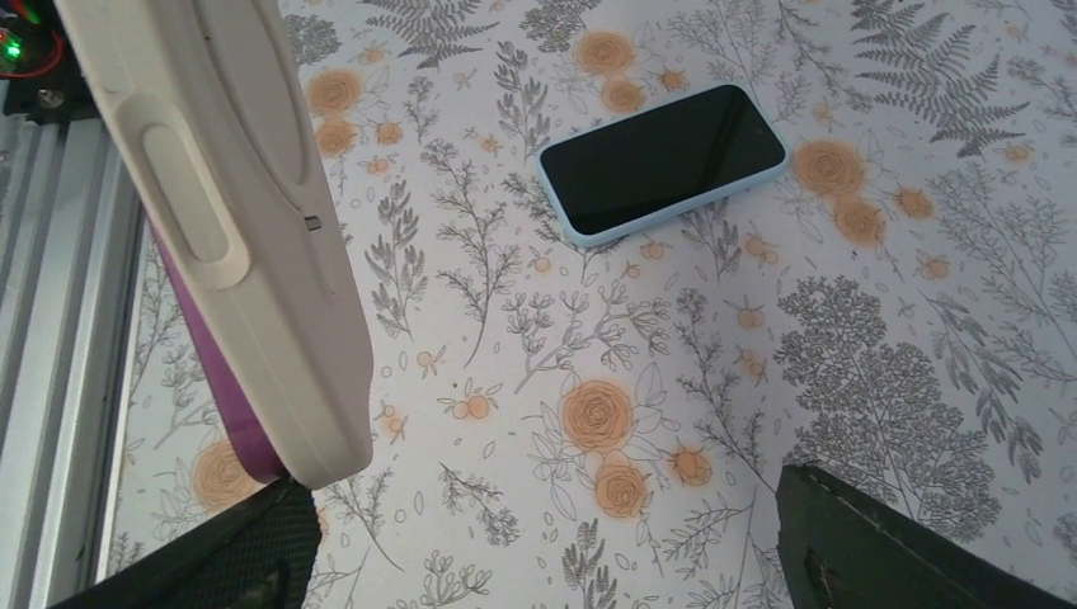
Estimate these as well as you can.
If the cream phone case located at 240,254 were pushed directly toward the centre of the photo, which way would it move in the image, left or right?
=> Right
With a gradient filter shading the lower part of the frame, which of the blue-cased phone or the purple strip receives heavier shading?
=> The purple strip
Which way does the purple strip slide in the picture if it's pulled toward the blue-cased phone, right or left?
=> Right
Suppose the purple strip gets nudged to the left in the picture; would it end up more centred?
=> No
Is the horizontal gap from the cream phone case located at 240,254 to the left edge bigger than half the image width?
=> No
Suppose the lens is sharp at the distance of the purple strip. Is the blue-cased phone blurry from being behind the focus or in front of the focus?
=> Behind the focus
